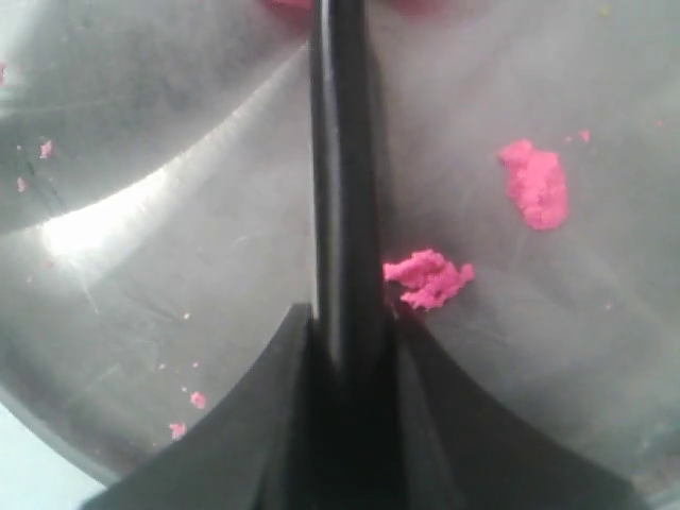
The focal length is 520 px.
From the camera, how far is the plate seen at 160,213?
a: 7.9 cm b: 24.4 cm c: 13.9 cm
c
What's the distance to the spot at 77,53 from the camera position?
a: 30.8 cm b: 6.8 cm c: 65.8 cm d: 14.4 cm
d
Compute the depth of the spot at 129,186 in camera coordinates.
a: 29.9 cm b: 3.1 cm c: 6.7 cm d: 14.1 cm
d
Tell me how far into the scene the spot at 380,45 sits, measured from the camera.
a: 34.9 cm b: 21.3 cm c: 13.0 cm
c
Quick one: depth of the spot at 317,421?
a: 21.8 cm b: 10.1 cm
b
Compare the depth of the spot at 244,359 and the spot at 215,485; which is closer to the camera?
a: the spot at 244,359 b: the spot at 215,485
b
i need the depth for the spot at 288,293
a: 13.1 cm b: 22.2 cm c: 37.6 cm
a
